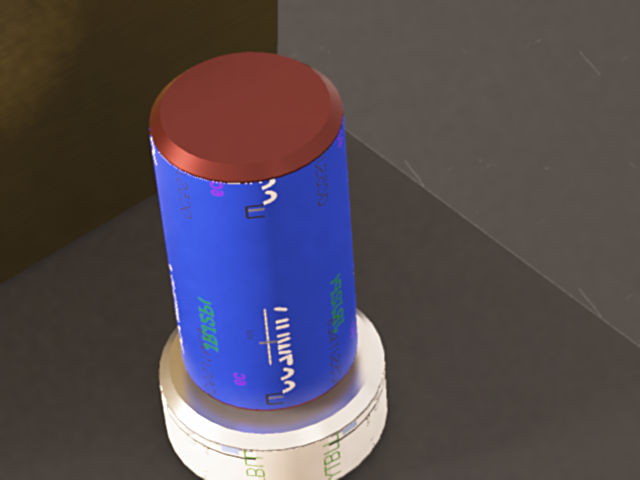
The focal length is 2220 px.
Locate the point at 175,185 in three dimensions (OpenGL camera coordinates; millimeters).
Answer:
(-49, 18, -746)

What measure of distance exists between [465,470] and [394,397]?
0.151 feet

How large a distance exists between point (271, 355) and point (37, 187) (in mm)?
155

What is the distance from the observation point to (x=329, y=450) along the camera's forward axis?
0.816 meters

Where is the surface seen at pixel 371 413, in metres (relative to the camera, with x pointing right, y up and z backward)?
(0.019, -0.065, -0.826)

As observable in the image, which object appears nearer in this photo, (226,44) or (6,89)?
(6,89)

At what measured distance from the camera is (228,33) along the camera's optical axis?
36.07 inches

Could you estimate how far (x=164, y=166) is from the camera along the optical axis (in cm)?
74.6

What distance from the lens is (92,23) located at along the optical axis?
0.854 m

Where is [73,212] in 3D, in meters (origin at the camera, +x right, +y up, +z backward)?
(-0.102, 0.011, -0.921)

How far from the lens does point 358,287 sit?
90.8 centimetres

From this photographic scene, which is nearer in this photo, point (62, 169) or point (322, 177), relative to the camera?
point (322, 177)

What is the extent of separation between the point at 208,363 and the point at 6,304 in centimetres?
14.2

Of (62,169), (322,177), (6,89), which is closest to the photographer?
(322,177)

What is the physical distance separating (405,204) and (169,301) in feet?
0.364

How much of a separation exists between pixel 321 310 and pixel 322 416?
1.89 inches

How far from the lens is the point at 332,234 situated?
76.8 centimetres

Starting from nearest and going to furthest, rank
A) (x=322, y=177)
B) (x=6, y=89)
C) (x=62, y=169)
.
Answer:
1. (x=322, y=177)
2. (x=6, y=89)
3. (x=62, y=169)

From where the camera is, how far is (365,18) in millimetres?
2513

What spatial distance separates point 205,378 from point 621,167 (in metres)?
1.548

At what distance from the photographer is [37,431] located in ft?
2.826

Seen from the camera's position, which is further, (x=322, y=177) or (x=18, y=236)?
(x=18, y=236)

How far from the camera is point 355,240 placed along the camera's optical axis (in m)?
0.927
